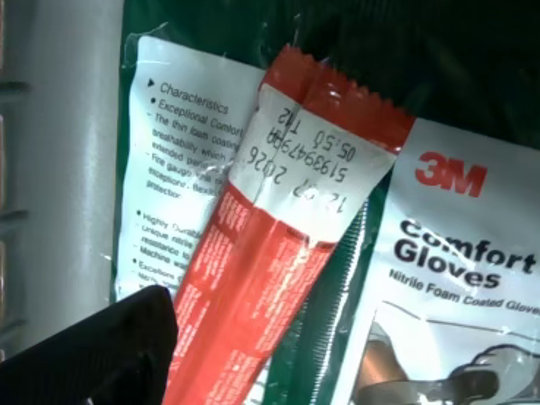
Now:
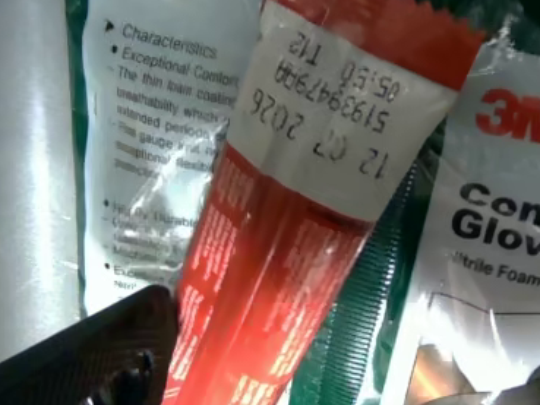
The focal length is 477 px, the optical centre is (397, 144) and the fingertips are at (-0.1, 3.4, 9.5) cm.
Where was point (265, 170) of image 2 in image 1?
[256, 203]
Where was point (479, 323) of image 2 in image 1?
[413, 328]
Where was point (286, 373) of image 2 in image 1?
[267, 350]
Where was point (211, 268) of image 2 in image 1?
[209, 271]
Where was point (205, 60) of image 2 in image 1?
[219, 114]
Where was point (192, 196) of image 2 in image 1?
[201, 213]
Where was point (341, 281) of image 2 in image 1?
[310, 284]
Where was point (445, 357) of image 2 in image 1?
[388, 351]
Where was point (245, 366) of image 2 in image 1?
[235, 342]
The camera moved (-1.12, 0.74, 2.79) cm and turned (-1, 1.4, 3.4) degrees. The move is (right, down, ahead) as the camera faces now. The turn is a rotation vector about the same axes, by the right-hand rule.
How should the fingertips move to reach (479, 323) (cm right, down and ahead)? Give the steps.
In image 1: (413, 328)
Lens distortion: small
Without the rotation = (413, 328) rotated by (1, -1.4, -3.4) degrees = (412, 317)
Parallax in x = 412 - 479 = -67 px
Pixels from centre = 412 - 397 = 15 px
Depth = (focal length × move right - pixels from centre × move ahead) / parallax = (477 × (-1.12) - 15 × 2.79) / (-67) = (-534.24 - 41.85) / (-67) = -576.09 / (-67) = 8.6 cm
Right of the camera = (x - centre x) × depth / focal length = (479 - 397) × 8.6 / 477 = 1.5 cm
Down from the camera = (y - centre y) × depth / focal length = (323 - 144) × 8.6 / 477 = 3.2 cm
Offset = (right, down, depth) - fingertips = (1.5, 3.2, 8.6) - (-0.1, 3.4, 9.5) = (1.6, -0.2, -0.9) cm
Would closing now pinch that exact spot? yes
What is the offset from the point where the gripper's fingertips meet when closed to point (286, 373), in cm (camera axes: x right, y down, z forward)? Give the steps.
In image 1: (267, 350)
Lens distortion: small
Without the rotation = (267, 350) rotated by (1, -1.4, -3.4) degrees = (268, 349)
Parallax in y = 349 - 373 = -24 px
Pixels from centre = 349 - 144 = 205 px
Depth = (focal length × move down - pixels from centre × move ahead) / parallax = (477 × 0.74 - 205 × 2.79) / (-24) = (352.98 - 571.95) / (-24) = -218.97 / (-24) = 9.1 cm
Right of the camera = (x - centre x) × depth / focal length = (286 - 397) × 9.1 / 477 = -2.1 cm
Down from the camera = (y - centre y) × depth / focal length = (373 - 144) × 9.1 / 477 = 4.4 cm
Offset = (right, down, depth) - fingertips = (-2.1, 4.4, 9.1) - (-0.1, 3.4, 9.5) = (-2.0, 1.0, -0.4) cm
Would closing now pinch that exact spot? maybe
